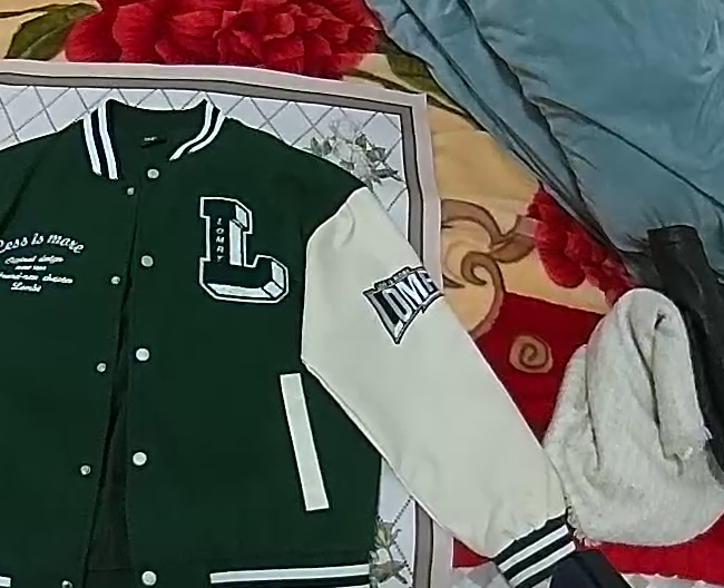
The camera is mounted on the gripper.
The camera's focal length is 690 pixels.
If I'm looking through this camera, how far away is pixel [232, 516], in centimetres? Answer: 65.6cm
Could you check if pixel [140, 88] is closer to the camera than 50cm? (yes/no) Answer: no
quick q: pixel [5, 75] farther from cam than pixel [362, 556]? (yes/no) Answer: yes
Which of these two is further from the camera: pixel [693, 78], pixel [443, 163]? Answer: pixel [443, 163]
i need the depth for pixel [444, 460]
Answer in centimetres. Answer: 72.8cm
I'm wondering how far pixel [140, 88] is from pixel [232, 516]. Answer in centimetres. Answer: 61.9cm
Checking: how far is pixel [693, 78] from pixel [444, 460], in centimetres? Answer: 54.0cm
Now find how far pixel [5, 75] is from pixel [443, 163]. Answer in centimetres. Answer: 66.3cm
